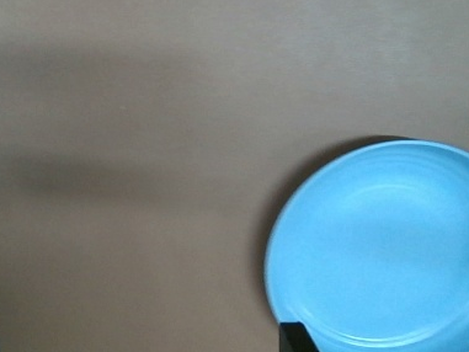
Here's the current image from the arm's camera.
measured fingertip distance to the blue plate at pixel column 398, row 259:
11.3 inches
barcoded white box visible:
no
